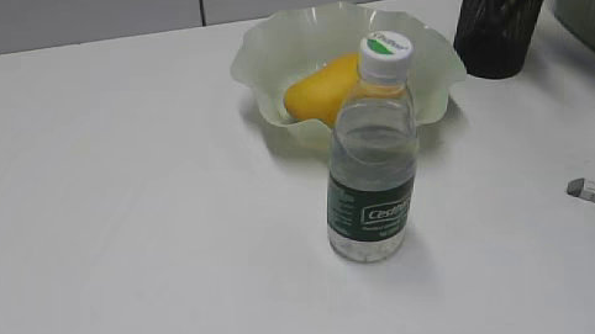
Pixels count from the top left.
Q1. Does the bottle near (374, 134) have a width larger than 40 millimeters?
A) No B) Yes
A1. B) Yes

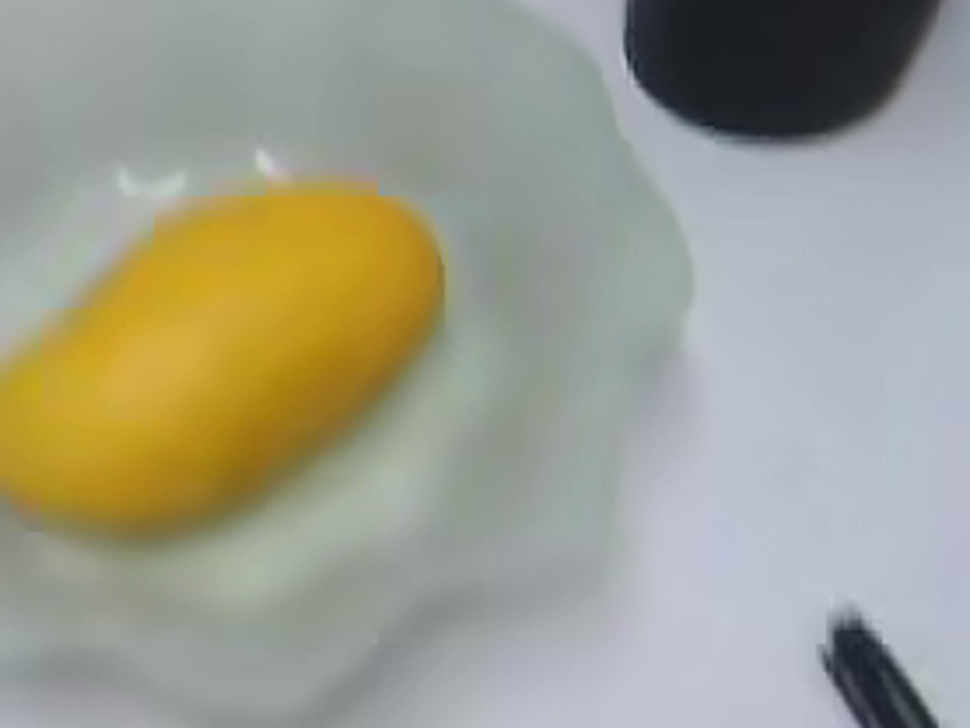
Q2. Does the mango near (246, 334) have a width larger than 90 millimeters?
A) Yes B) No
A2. B) No

